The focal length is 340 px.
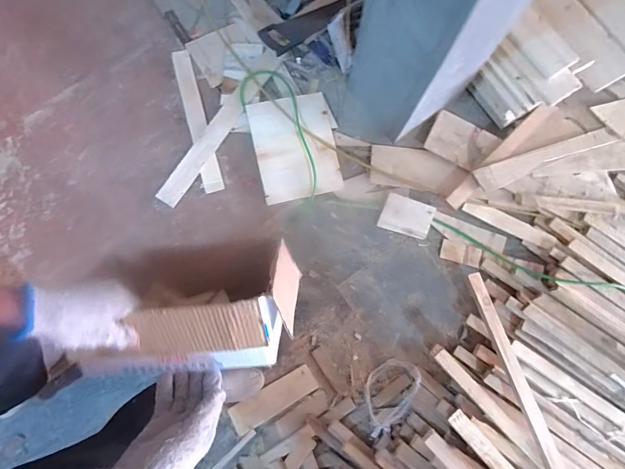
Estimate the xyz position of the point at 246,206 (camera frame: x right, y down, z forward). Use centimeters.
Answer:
(-21.6, -9.0, 112.0)

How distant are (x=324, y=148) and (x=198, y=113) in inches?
17.68

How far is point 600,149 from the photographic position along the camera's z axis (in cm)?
109.4

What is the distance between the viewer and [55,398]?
3.187ft

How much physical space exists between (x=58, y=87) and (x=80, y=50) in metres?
0.18

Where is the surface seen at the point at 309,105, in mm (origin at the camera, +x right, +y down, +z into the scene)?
(-9, -430, 1149)

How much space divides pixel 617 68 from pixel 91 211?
1.69m

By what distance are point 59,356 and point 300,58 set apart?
119.9 cm

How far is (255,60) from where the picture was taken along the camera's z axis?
3.945 ft

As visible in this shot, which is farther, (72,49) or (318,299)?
(72,49)

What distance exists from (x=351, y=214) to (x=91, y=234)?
82.5 centimetres

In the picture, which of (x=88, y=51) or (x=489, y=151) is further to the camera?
(x=88, y=51)

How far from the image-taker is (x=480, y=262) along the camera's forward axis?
1.06 meters

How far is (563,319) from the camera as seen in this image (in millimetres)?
964

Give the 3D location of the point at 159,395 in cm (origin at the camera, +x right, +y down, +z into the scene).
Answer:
(-20.8, 21.9, 46.9)

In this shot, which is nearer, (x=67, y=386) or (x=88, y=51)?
(x=67, y=386)

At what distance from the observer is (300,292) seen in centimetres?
106.7

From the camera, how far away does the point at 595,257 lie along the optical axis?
1013 mm

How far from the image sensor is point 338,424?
3.072 ft

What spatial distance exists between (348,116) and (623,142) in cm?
87.1

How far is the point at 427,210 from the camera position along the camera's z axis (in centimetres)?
109.7
